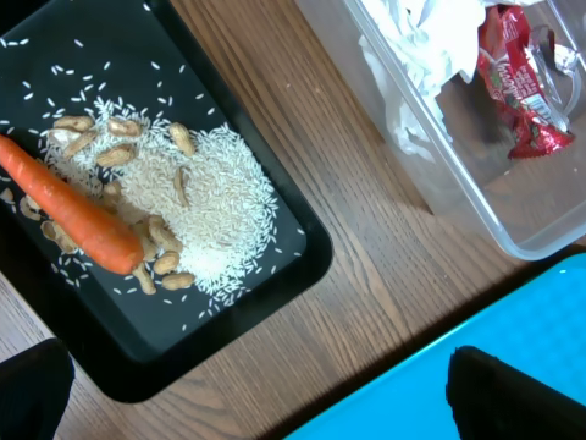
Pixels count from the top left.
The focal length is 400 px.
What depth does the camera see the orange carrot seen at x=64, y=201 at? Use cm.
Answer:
25.2 centimeters
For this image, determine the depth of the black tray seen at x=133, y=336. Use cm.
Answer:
29.7 centimeters
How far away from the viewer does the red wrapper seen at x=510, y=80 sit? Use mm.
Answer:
263 millimeters
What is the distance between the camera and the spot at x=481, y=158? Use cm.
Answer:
32.0 centimeters
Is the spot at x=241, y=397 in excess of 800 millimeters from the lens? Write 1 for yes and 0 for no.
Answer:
0
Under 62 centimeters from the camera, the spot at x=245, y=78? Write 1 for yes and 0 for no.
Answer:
1
